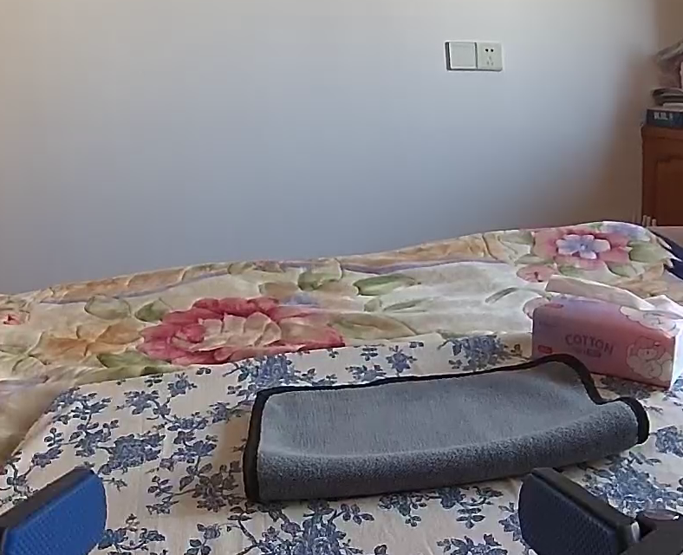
The surface at (640, 481) or the surface at (680, 338), which one's closer?
The surface at (640, 481)

Work out how far the surface at (298, 60) is from the surface at (680, 338).
142.9 cm

Find the distance between the surface at (341, 515) and the surface at (477, 410).
17.4 cm

Give the 3D distance separating the surface at (328, 146) and the surface at (18, 108).
90.3 cm

Please report the distance between the lens and the surface at (477, 410).
52.2 cm

What's the range from the camera to the surface at (341, 515)?
39.7 cm

Where along the depth axis is the surface at (298, 60), counting from the camera?
173.7 cm

